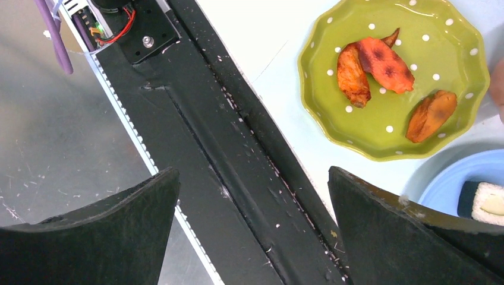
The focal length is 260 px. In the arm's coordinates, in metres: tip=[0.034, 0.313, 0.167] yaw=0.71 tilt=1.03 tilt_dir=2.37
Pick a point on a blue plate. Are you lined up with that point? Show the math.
Blue plate: pixel (480, 167)
Going straight down, the gripper lands at: (272, 176)
Offset right in the picture ≈ 0.221 m
Offset up in the picture ≈ 0.010 m
Picture right, in the arm's axes = (cos(yaw), sin(yaw)) = (cos(0.71), sin(0.71)) = (0.758, 0.652)
Picture up, in the arm's axes = (-sin(yaw), cos(yaw)) = (-0.652, 0.758)
Move = offset right * picture right + offset up * picture up = 0.221 * (0.758, 0.652) + 0.010 * (-0.652, 0.758) = (0.161, 0.152) m
New position = tip + move = (0.034, 0.313) + (0.161, 0.152) = (0.195, 0.465) m
Length of the move = sqrt(0.161^2 + 0.152^2) = 0.221 m
Lined up (within 0.02 m)? 0.221 >= 0.02, so no
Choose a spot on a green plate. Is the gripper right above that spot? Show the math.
Green plate: pixel (440, 47)
Going straight down, the gripper lands at: (272, 176)
Offset right in the picture ≈ 0.190 m
Offset up in the picture ≈ 0.143 m
Picture right, in the arm's axes = (cos(yaw), sin(yaw)) = (cos(0.71), sin(0.71)) = (0.758, 0.652)
Picture up, in the arm's axes = (-sin(yaw), cos(yaw)) = (-0.652, 0.758)
Move = offset right * picture right + offset up * picture up = 0.190 * (0.758, 0.652) + 0.143 * (-0.652, 0.758) = (0.051, 0.232) m
New position = tip + move = (0.034, 0.313) + (0.051, 0.232) = (0.085, 0.545) m
Length of the move = sqrt(0.051^2 + 0.232^2) = 0.238 m
Lined up (within 0.02 m)? 0.238 >= 0.02, so no
